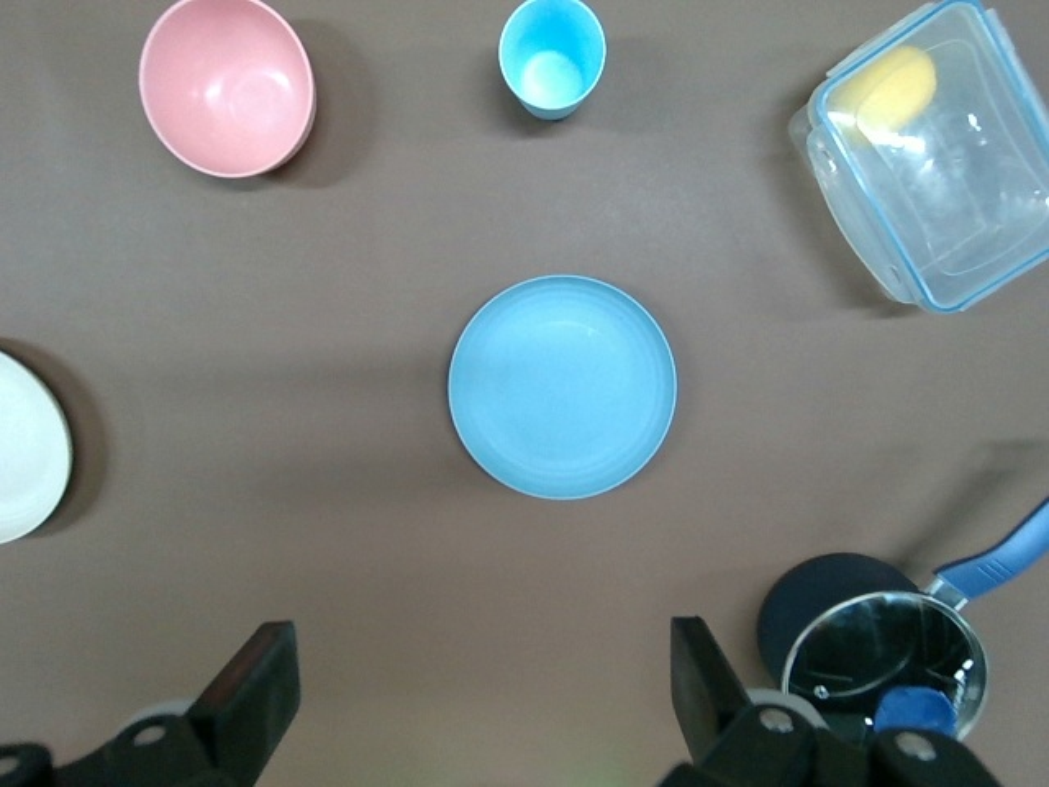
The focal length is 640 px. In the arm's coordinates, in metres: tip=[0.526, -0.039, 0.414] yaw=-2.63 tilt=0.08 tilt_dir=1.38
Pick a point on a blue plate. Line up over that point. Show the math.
Blue plate: at (563, 377)
Where the gripper would land: (536, 380)
Offset right in the image ≈ 0.024 m
Offset up in the image ≈ 0.002 m
Image right, in the arm's axes = (cos(yaw), sin(yaw)) = (cos(-2.63), sin(-2.63)) = (-0.872, -0.490)
Image up, in the arm's axes = (-sin(yaw), cos(yaw)) = (0.490, -0.872)
Move = offset right · image right + offset up · image up = 0.024 · (-0.872, -0.490) + 0.002 · (0.490, -0.872) = (-0.020, -0.014) m
New position = tip + move = (0.526, -0.039) + (-0.020, -0.014) = (0.506, -0.053) m
Distance to move = √((-0.020)² + (-0.014)²) = 0.024 m
Already lined up (within 0.02 m)? 0.024 ≥ 0.02, so no
